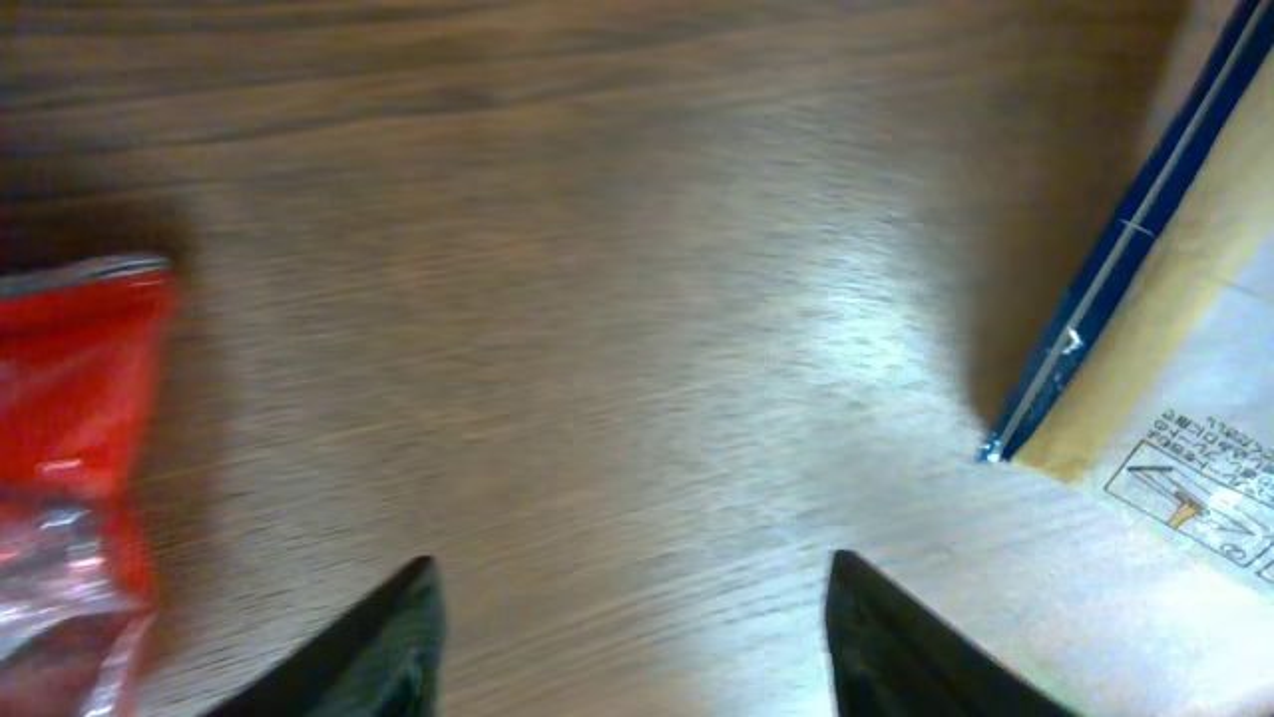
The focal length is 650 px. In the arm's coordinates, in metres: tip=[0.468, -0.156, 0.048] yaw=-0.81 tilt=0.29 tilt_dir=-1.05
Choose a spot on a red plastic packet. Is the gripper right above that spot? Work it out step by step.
Red plastic packet: at (86, 311)
Spot straight below the gripper: (562, 392)
Offset right in the image ≈ -0.072 m
Offset up in the image ≈ 0.035 m
Image right, in the arm's axes = (cos(yaw), sin(yaw)) = (cos(-0.81), sin(-0.81)) = (0.689, -0.724)
Image up, in the arm's axes = (-sin(yaw), cos(yaw)) = (0.724, 0.689)
Move = offset right × image right + offset up × image up = -0.072 × (0.689, -0.724) + 0.035 × (0.724, 0.689) = (-0.024, 0.076) m
New position = tip + move = (0.468, -0.156) + (-0.024, 0.076) = (0.444, -0.080) m
Distance to move = √((-0.024)² + 0.076²) = 0.080 m
Lined up (within 0.02 m)? 0.080 ≥ 0.02, so no
